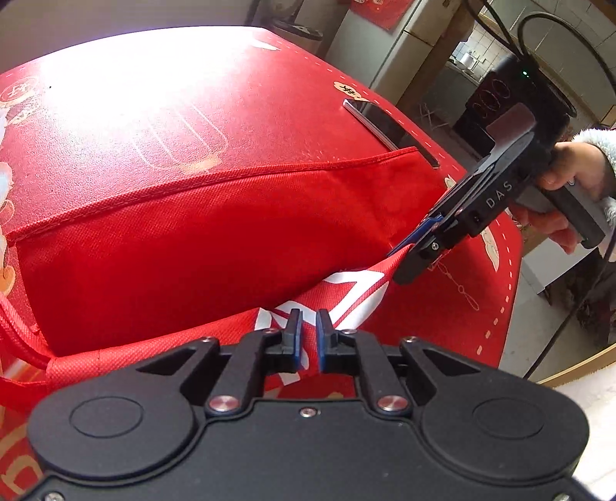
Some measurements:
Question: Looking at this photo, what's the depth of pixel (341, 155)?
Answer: 12.6 inches.

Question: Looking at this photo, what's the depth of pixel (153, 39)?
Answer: 14.4 inches.

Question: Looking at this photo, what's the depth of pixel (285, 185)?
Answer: 7.2 inches.

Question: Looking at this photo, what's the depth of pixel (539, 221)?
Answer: 6.6 inches.

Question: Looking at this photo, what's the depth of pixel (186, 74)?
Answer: 12.3 inches.

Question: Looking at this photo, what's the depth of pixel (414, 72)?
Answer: 65.4 inches.

